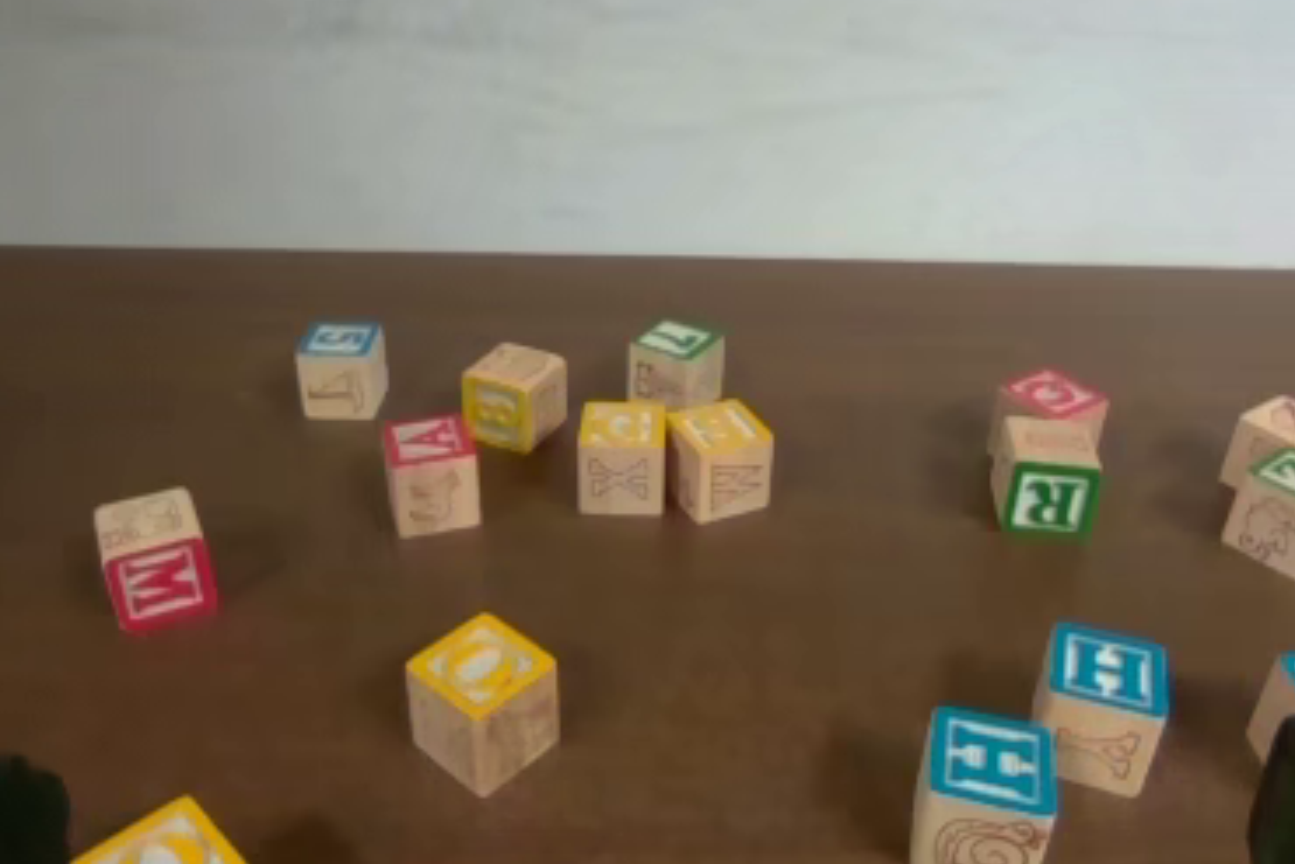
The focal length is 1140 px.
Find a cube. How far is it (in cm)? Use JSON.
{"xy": [985, 809], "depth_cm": 26.9}
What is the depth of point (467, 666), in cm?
30.7
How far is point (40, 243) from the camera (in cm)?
63.7
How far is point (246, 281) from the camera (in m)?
0.598
